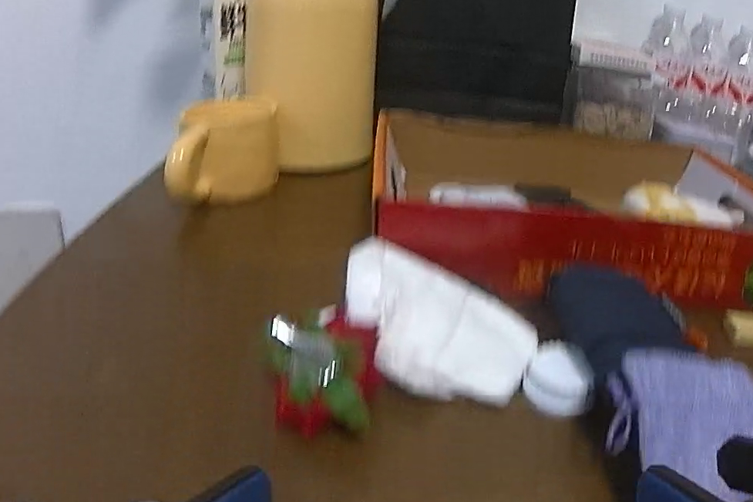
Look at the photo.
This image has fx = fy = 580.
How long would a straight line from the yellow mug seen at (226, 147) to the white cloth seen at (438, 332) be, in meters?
Close to 0.300 meters.

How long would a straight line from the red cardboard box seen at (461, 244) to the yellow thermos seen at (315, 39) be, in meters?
Close to 0.309 meters.

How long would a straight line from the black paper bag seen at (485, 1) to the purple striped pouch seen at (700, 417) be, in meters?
Close to 0.575 meters.

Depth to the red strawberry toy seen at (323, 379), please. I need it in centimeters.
Somewhere near 25.0 centimeters.

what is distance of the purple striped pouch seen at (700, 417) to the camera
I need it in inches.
It's about 9.6 inches away.

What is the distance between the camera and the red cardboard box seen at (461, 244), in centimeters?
I'd estimate 34.4 centimeters.

